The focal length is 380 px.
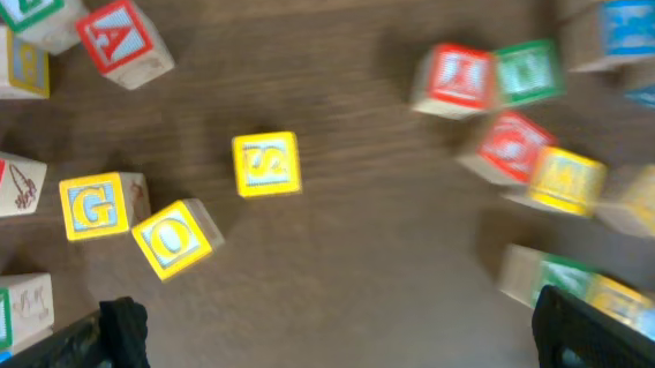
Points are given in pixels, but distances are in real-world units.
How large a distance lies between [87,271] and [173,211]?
7.8 centimetres

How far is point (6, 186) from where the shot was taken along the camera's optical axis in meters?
0.192

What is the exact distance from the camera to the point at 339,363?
8.87 inches

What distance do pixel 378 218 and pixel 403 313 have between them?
60mm

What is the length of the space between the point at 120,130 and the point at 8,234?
0.088 m

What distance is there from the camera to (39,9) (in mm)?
188

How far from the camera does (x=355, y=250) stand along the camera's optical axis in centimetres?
22.6

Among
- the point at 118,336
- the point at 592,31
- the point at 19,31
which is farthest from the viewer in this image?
the point at 592,31

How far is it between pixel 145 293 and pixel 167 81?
0.126 metres

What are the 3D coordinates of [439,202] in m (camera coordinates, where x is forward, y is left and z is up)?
(0.229, -0.069, -0.011)

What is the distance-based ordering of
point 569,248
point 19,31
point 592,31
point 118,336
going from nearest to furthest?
1. point 118,336
2. point 19,31
3. point 592,31
4. point 569,248

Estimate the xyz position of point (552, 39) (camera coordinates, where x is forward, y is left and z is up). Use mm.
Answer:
(233, -142, 91)

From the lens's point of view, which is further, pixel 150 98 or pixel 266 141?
pixel 150 98

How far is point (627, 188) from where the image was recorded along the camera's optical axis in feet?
0.679

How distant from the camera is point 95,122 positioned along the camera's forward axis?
0.219 metres

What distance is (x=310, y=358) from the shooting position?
22.4cm

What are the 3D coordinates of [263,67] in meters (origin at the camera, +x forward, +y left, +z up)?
(0.225, 0.038, 0.070)

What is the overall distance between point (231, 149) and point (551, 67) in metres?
0.185

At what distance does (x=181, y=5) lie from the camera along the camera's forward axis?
222mm

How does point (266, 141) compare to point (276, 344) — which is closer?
point (266, 141)

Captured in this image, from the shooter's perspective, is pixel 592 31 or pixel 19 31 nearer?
pixel 19 31

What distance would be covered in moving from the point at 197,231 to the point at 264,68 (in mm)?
103

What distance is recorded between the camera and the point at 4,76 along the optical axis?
0.188 meters
